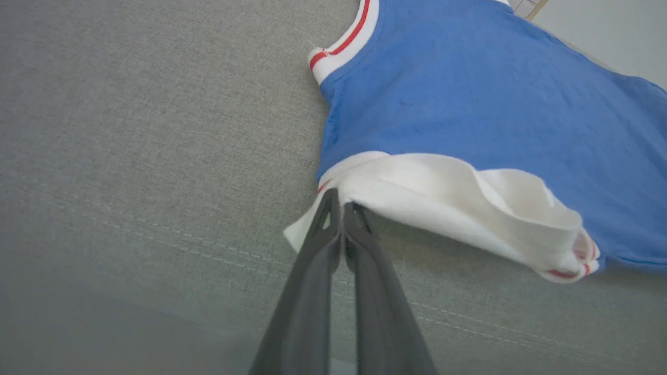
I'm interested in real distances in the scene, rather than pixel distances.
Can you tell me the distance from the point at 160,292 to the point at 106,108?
0.11m

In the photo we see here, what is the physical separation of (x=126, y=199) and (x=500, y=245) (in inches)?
7.62

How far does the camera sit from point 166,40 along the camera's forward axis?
169 mm

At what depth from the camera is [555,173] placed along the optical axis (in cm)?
21.1

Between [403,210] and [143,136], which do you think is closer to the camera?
[403,210]

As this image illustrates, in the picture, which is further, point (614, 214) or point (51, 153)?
point (614, 214)

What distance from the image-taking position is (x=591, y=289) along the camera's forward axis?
0.18 m

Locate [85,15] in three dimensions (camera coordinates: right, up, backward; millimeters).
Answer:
(-173, 114, -166)

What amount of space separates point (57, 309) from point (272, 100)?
0.514ft

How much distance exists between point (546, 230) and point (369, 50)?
0.17m

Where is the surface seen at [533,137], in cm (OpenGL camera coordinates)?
(17.9, 3.6, -22.1)

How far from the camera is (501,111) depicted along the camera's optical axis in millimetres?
223

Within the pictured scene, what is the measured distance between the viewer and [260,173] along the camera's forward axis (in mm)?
151

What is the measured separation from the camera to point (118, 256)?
124mm

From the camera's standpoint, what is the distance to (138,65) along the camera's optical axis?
15.7cm

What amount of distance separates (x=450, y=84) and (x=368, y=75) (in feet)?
0.25

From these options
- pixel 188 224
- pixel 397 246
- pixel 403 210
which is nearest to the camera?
pixel 403 210

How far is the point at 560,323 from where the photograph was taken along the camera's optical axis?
0.547 ft

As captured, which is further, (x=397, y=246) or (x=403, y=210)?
(x=397, y=246)

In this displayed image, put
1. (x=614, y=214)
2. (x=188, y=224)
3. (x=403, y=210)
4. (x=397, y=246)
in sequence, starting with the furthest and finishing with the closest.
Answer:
(x=614, y=214)
(x=397, y=246)
(x=188, y=224)
(x=403, y=210)

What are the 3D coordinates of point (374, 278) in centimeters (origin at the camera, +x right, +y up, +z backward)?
(1.1, -2.6, -6.6)

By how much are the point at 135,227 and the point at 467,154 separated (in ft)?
0.72

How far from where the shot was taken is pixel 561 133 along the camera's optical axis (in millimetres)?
231
